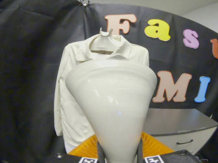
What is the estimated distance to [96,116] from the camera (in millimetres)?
96

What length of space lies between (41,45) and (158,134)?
83.9 centimetres

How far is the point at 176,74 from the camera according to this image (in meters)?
0.750

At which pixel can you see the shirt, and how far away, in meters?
[68, 110], 0.460 meters

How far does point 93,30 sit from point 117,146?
939 mm

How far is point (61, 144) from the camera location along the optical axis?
0.597m

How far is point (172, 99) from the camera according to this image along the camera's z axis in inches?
30.89

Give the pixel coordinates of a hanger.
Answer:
(105, 40)

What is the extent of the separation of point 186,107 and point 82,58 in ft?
3.245

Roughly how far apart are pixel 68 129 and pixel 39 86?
1.144 feet

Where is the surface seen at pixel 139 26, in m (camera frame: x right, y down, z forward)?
(0.240, -0.537, 0.745)

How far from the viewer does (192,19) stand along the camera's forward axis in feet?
2.142

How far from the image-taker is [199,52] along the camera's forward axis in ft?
2.228

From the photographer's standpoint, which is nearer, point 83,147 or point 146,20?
point 83,147

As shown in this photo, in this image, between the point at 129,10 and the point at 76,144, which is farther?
the point at 129,10

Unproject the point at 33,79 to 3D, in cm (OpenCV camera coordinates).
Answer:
(-46.8, -2.0, 52.2)

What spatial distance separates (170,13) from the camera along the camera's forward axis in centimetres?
67.2

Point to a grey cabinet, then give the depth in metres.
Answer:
(181, 127), 0.380 metres

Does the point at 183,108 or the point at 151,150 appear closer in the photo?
the point at 151,150

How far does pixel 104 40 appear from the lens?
1.435ft

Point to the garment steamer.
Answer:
[111, 101]
